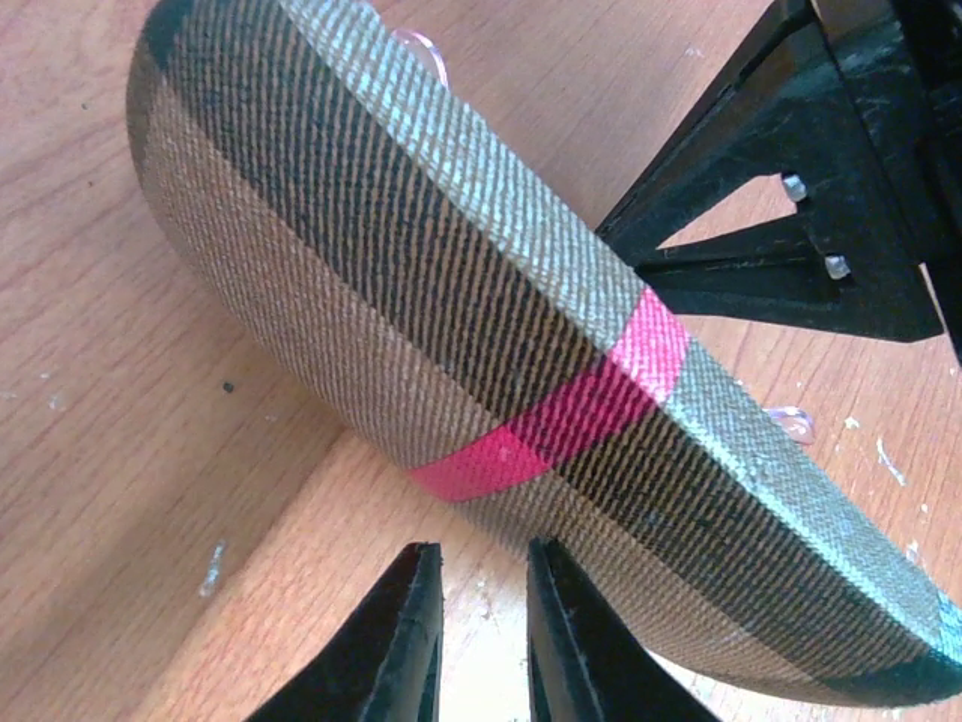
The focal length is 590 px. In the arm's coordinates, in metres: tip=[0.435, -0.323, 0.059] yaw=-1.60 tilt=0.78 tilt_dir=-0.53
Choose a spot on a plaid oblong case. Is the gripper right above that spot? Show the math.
Plaid oblong case: pixel (349, 206)
Spot straight below the gripper: (400, 555)
Offset right in the image ≈ -0.032 m
Offset up in the image ≈ 0.042 m
Image right, in the arm's axes = (cos(yaw), sin(yaw)) = (cos(-1.60), sin(-1.60)) = (-0.029, -1.000)
Image up, in the arm's axes = (-sin(yaw), cos(yaw)) = (1.000, -0.029)
Move = offset right · image right + offset up · image up = -0.032 · (-0.029, -1.000) + 0.042 · (1.000, -0.029) = (0.043, 0.031) m
New position = tip + move = (0.435, -0.323) + (0.043, 0.031) = (0.478, -0.292) m
Length of the move = √(0.043² + 0.031²) = 0.053 m
Lined up (within 0.02 m)? 0.053 ≥ 0.02, so no
